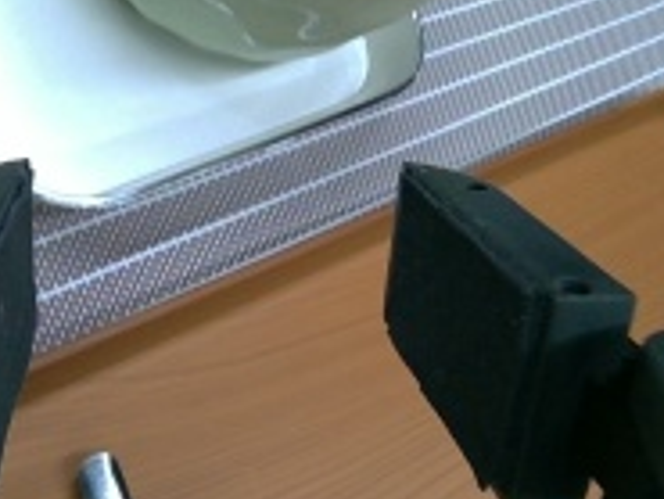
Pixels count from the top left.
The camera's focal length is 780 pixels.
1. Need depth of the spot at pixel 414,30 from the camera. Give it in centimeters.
I'd estimate 26.8 cm.
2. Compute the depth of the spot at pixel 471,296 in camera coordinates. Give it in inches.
Around 3.7 in.
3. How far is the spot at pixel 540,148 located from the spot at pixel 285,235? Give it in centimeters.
Somewhere around 9.5 cm.
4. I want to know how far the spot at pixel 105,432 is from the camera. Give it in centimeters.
16.5 cm from the camera.
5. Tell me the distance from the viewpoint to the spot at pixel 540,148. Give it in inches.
The depth is 10.4 in.
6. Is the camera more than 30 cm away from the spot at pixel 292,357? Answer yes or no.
no
